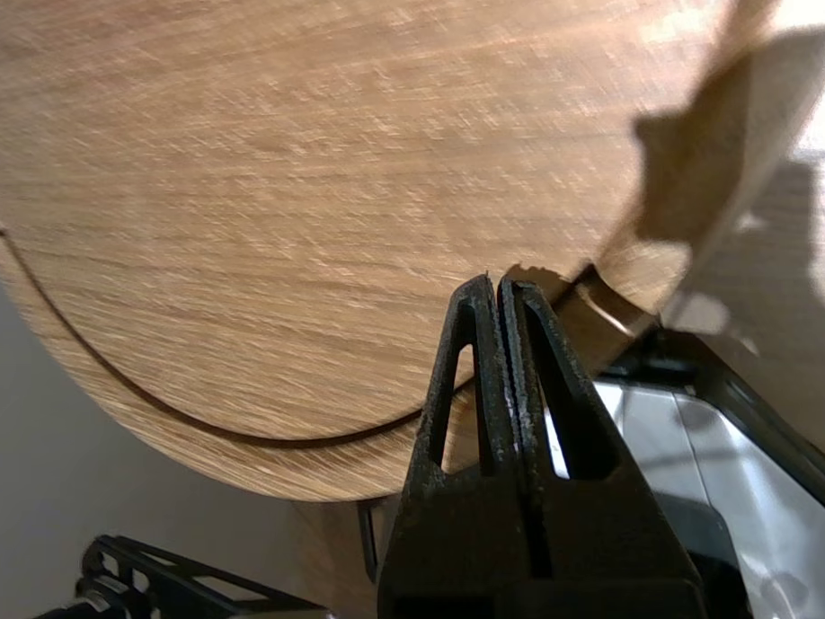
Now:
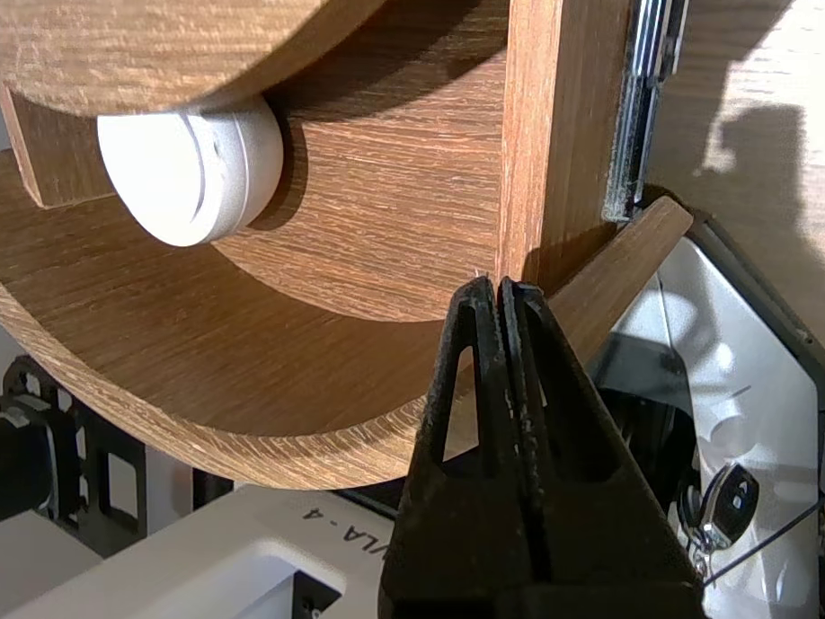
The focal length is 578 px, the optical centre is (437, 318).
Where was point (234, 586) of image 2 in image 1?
out of view
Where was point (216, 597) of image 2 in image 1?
out of view
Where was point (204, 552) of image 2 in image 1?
out of view
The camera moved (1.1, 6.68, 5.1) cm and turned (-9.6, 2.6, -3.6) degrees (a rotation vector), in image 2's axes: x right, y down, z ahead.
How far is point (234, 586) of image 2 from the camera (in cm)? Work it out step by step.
Match in image 1: out of view, so can't triangulate
Depth by eye ≈ 30.7 cm
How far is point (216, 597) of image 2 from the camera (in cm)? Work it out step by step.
Match in image 1: out of view, so can't triangulate
Depth by eye ≈ 29.7 cm
